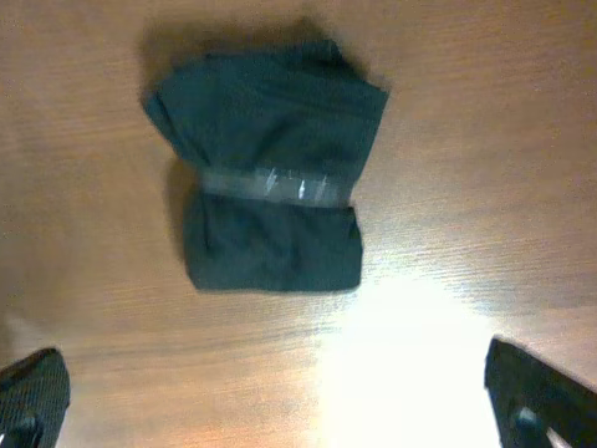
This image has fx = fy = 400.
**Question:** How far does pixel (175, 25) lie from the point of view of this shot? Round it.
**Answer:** approx. 0.25 m

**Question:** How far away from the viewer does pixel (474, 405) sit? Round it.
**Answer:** approx. 0.35 m

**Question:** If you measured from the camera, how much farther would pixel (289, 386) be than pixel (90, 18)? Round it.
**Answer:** approx. 0.08 m

